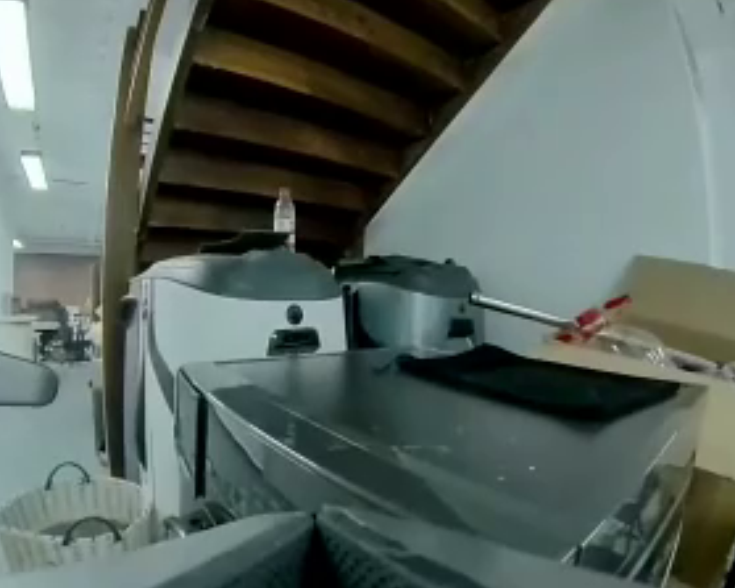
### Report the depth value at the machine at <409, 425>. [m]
Depth: 0.34m.

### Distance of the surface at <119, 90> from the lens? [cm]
The depth is 160cm.

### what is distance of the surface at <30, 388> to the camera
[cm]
Its depth is about 16cm.

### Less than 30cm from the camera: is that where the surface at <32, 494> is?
No

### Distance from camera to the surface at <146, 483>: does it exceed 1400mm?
No

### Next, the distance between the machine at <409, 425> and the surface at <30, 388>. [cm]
Approximately 29cm.

